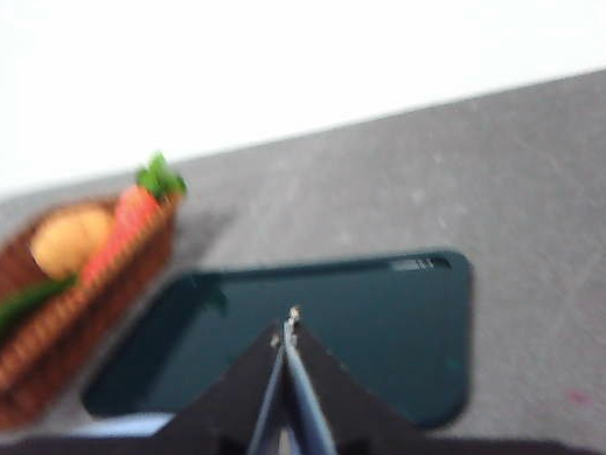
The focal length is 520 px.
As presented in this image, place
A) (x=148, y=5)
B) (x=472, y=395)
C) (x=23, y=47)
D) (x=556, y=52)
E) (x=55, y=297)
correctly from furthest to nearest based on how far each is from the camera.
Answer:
(x=23, y=47), (x=148, y=5), (x=556, y=52), (x=55, y=297), (x=472, y=395)

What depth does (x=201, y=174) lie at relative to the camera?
77.9 centimetres

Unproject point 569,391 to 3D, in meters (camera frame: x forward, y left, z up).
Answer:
(0.274, -0.136, -0.084)

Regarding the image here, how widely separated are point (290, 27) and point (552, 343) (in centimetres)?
55.6

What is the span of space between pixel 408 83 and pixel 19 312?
54.7cm

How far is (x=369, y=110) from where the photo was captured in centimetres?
75.7

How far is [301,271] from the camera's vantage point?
44.4 centimetres

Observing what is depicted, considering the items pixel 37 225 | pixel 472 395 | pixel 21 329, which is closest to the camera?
pixel 472 395

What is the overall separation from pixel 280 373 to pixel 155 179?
1.453 feet

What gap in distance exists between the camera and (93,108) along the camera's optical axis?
2.786 ft

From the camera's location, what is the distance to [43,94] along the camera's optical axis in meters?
0.853

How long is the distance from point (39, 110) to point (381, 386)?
2.622 feet

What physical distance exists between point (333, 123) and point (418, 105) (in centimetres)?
12.4

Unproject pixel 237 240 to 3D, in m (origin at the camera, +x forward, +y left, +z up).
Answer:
(0.547, 0.068, -0.013)

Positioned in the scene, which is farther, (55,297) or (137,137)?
(137,137)

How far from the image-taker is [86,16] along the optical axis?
76.7cm

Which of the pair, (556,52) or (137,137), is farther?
(137,137)

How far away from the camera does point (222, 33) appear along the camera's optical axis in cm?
74.1

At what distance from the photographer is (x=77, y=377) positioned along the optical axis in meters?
0.406

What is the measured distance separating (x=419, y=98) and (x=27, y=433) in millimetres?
604

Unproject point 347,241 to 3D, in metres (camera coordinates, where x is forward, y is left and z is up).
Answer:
(0.478, -0.040, -0.013)

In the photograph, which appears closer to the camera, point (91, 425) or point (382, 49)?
point (91, 425)

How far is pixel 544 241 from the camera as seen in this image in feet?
1.292
